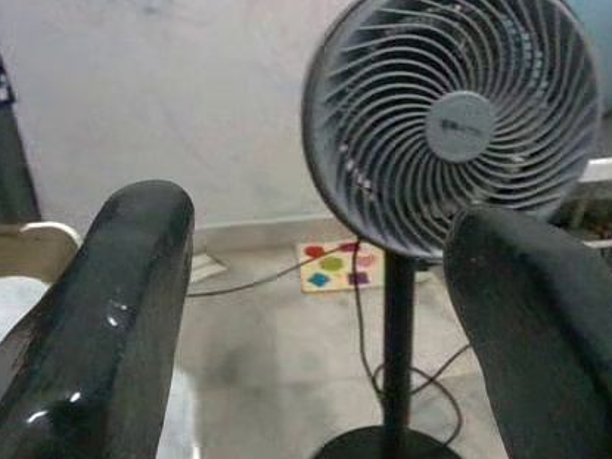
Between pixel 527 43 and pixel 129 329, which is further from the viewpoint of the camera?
pixel 527 43

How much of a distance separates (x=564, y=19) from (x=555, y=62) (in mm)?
37

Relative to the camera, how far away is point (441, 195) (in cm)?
56.1

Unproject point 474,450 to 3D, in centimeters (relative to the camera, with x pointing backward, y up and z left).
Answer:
(-105.1, -37.5, -28.5)

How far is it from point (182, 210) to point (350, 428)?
3.500 ft

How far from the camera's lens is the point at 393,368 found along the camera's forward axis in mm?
801

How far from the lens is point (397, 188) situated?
556 mm

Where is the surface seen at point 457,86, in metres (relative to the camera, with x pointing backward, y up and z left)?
(-0.518, 0.125, -0.132)

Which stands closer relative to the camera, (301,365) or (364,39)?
(364,39)

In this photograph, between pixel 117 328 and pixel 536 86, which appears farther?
pixel 536 86

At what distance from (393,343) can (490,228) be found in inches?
27.90

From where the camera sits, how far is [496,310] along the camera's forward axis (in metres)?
0.089

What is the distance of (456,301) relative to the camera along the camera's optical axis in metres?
0.107

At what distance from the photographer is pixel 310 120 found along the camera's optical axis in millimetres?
514

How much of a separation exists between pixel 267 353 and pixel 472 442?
42.6 centimetres

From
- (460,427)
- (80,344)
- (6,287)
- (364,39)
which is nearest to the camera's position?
(80,344)

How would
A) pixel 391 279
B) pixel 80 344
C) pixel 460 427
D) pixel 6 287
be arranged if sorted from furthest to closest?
pixel 460 427
pixel 391 279
pixel 6 287
pixel 80 344

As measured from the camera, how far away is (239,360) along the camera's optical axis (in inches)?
48.55

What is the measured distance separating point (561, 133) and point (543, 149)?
21 mm

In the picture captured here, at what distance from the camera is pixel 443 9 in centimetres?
49.7

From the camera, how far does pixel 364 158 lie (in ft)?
1.775

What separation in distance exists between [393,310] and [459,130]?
302 mm

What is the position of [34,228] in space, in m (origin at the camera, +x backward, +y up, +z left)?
(-0.335, 0.001, 0.156)
